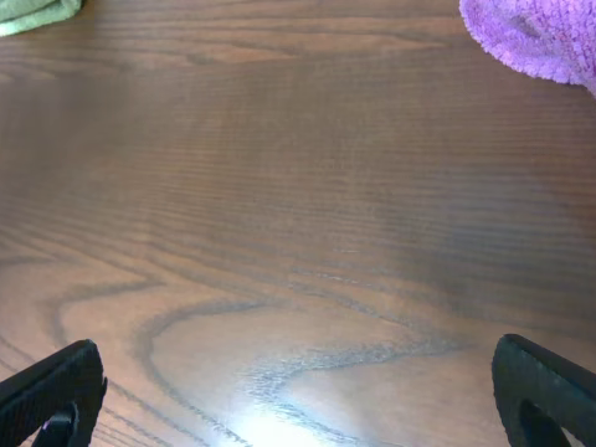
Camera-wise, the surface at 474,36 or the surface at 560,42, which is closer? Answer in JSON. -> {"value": "surface at 560,42"}
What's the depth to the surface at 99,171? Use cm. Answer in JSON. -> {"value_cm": 33.0}
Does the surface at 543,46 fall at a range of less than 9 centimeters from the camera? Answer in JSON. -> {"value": false}
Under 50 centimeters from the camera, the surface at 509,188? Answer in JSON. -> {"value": true}
